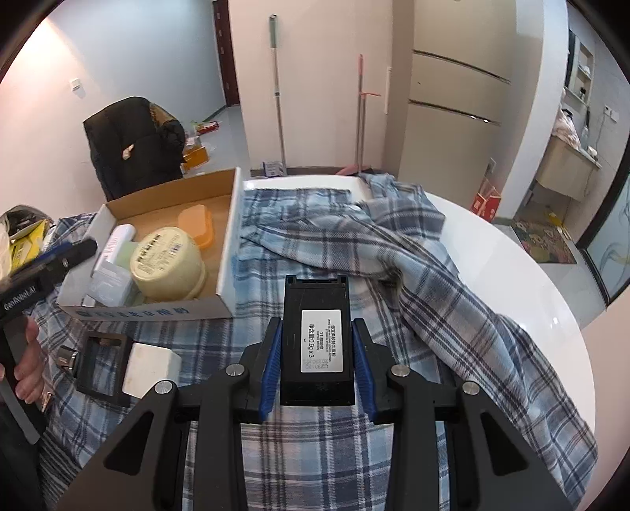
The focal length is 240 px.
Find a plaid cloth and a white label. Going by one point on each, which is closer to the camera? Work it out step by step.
Plaid cloth: at (309, 458), depth: about 12.7 cm
White label: at (322, 348), depth: about 10.4 cm
Compare the depths: 10.4 < 12.7
Closer to the camera: white label
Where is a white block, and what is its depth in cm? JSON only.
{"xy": [149, 364], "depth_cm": 15.0}
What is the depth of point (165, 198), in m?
0.286
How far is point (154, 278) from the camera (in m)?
0.171
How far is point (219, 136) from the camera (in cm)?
241.4
